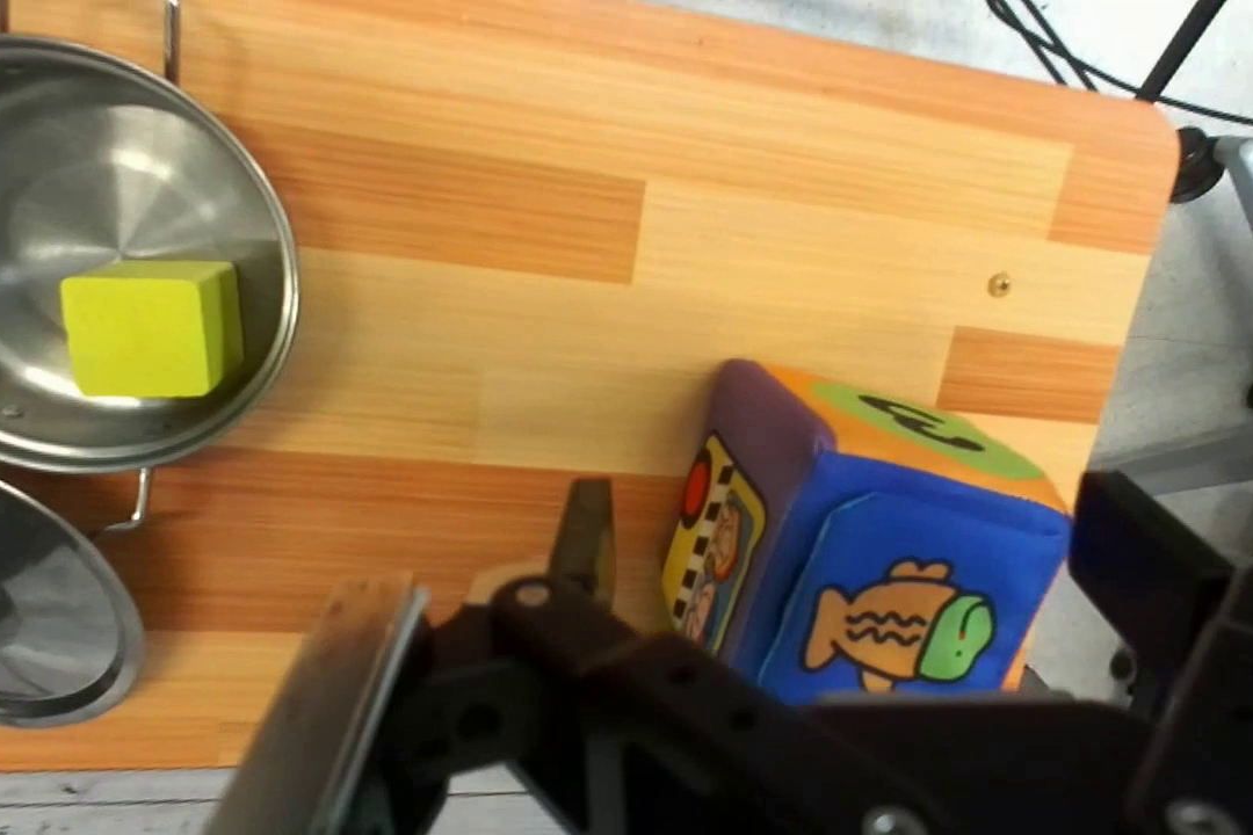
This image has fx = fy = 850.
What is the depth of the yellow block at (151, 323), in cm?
21.4
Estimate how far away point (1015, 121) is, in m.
0.270
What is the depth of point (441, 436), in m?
0.263
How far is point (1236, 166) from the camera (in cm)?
90.4
